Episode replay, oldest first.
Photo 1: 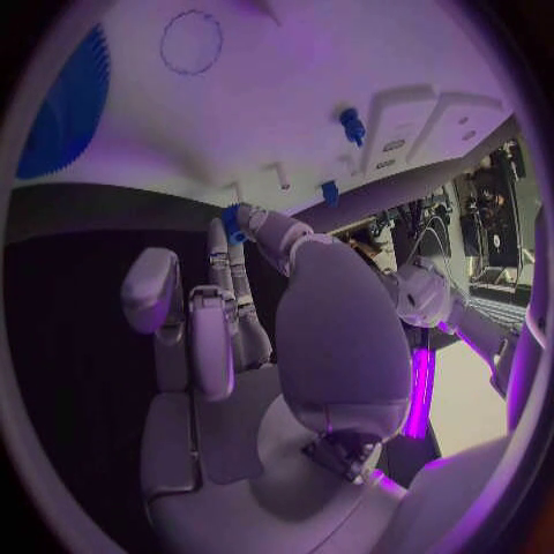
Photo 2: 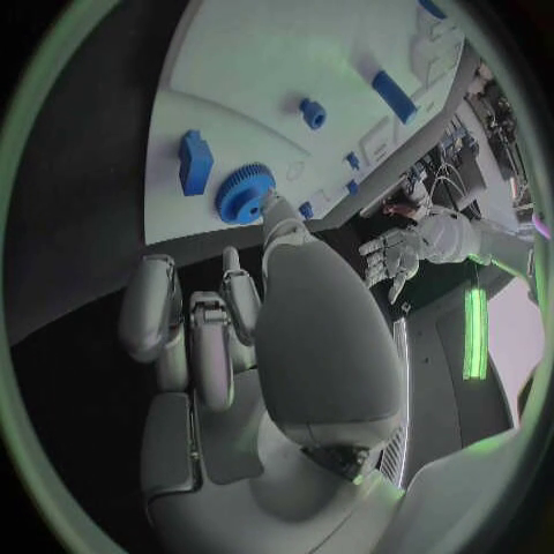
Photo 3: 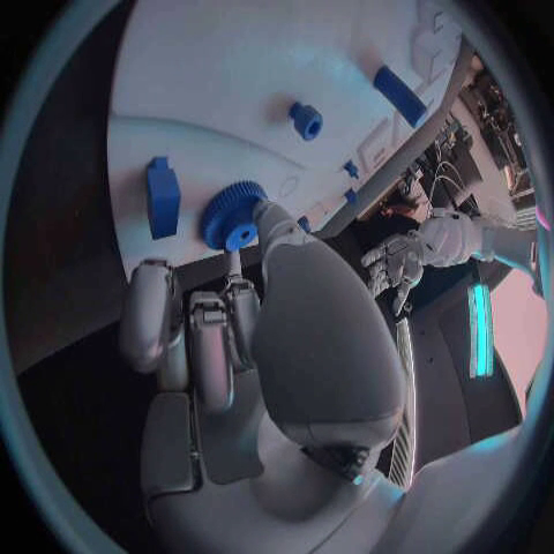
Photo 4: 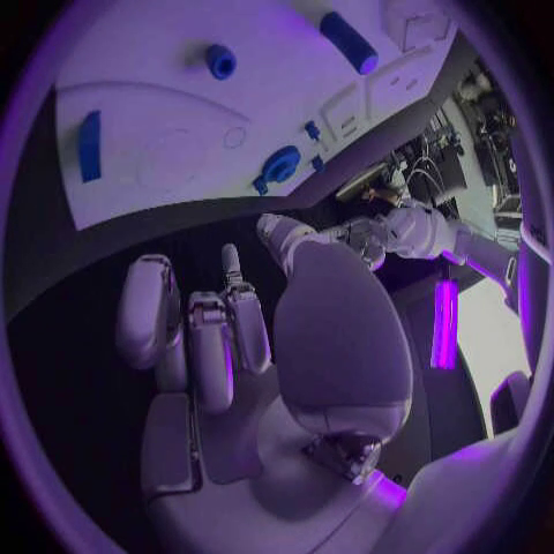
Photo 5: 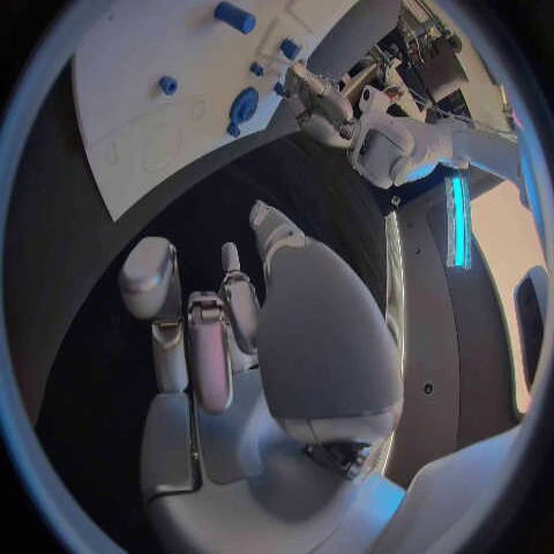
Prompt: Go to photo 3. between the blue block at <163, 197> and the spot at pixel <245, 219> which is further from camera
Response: It's the spot at pixel <245, 219>.

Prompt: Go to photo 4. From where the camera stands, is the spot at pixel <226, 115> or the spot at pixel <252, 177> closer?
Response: The spot at pixel <226, 115> is closer to the camera.

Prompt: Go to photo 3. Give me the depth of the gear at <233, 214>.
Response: Roughly 11.0 cm from the viewpoint.

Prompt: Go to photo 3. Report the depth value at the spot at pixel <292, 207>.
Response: Approximately 19.3 cm.

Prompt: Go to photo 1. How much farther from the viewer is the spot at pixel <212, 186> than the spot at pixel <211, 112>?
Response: Looks like 6.4 cm.

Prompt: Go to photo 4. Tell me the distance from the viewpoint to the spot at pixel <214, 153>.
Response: Looks like 12.9 cm.

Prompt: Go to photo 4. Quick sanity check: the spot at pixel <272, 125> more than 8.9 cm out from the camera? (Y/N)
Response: Y.

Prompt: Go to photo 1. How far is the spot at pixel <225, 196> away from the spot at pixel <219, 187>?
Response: approx 1.7 cm

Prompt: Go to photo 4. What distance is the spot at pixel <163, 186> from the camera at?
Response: 12.1 cm, roughly.

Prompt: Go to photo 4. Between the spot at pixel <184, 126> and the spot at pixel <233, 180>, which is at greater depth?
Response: I'd go with the spot at pixel <233, 180>.

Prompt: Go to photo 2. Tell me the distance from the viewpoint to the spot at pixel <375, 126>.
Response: It's 14.0 cm away.

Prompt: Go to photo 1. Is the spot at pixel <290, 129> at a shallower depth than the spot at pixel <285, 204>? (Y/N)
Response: Y.

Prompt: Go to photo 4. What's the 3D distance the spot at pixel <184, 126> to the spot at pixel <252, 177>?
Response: Best guess: 13.6 cm.

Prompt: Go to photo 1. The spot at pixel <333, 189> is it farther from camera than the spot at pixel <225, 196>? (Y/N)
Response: Y.

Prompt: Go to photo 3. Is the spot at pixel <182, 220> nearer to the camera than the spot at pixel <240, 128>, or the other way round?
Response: That would be the spot at pixel <240, 128>.

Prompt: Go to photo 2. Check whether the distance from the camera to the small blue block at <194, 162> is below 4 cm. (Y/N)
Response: N.

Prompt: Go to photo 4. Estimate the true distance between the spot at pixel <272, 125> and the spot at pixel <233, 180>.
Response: It comes to 8.3 cm.

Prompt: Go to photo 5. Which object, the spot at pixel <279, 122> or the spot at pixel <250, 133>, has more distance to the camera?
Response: The more distant is the spot at pixel <279, 122>.

